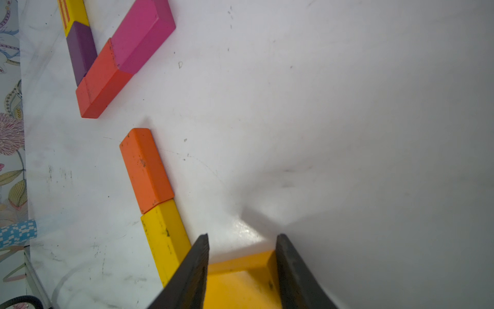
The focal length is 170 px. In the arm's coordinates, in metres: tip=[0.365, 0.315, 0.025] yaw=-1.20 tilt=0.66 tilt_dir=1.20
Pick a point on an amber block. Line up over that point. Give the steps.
Amber block: at (240, 283)
Spot straight below the gripper: (252, 236)
Gap right in the picture ≈ 0.001 m
Gap up in the picture ≈ -0.017 m
Picture right, in the arm's axes = (cos(yaw), sin(yaw)) = (cos(-1.20), sin(-1.20)) = (0.362, -0.932)
Picture up, in the arm's axes = (-sin(yaw), cos(yaw)) = (0.932, 0.362)
Move = gap right · picture right + gap up · picture up = 0.001 · (0.362, -0.932) + (-0.017) · (0.932, 0.362) = (-0.015, -0.007) m
Target = tip + move = (0.365, 0.315) + (-0.015, -0.007) = (0.350, 0.308) m
Length of the move = √((-0.015)² + (-0.007)²) = 0.017 m
Already lined up (within 0.02 m)? 0.017 < 0.02, so yes
